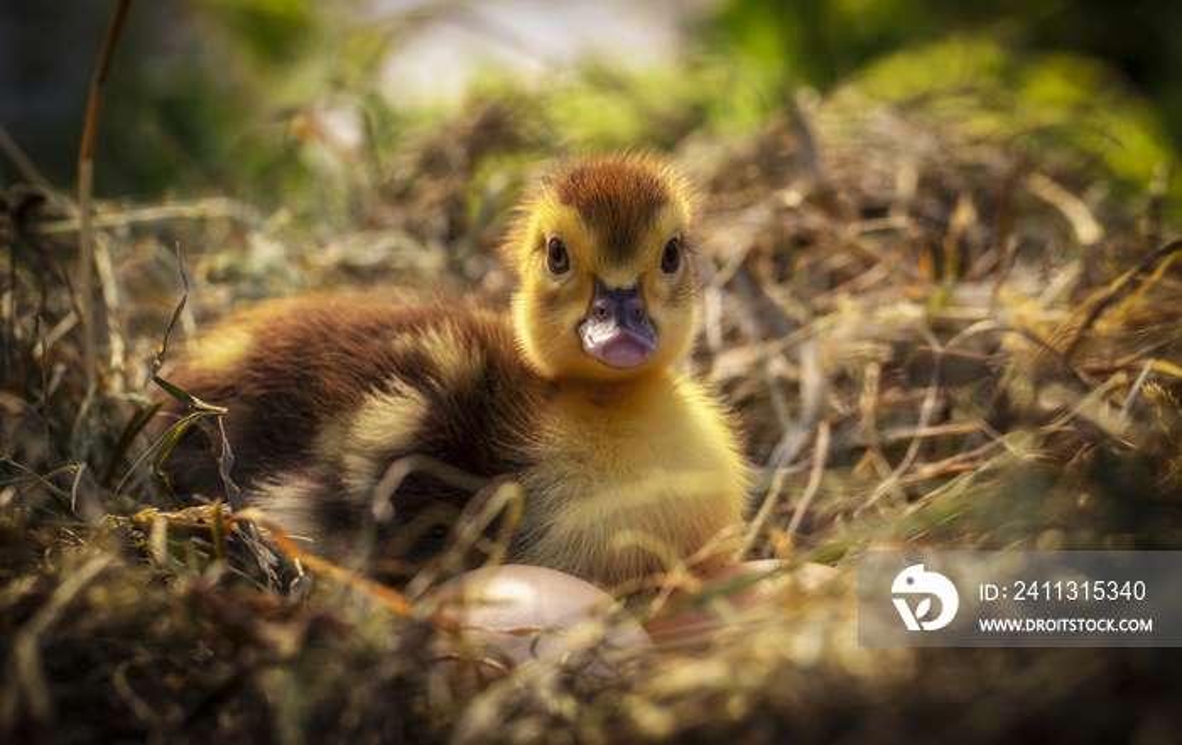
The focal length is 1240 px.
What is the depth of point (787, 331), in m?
0.417
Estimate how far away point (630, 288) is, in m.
0.305
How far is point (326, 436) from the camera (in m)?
0.312
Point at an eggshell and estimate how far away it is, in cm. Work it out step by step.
Pixel: (534, 619)
Endpoints: (433, 597), (647, 634)
Span in pixels = sqrt((647 - 433)^2 + (634 - 597)^2) = 217 px
Actual span ≈ 4.5 cm
Depth = focal length * actual span / span in pixels = 1240 * 4.5 / 217 = 25.7 cm
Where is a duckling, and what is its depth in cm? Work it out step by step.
Pixel: (500, 397)
Endpoints: (176, 448), (698, 382)
Span in pixels = sqrt((698 - 176)^2 + (448 - 382)^2) = 526 px
Actual span ≈ 13.3 cm
Depth = focal length * actual span / span in pixels = 1240 * 13.3 / 526 = 31.4 cm
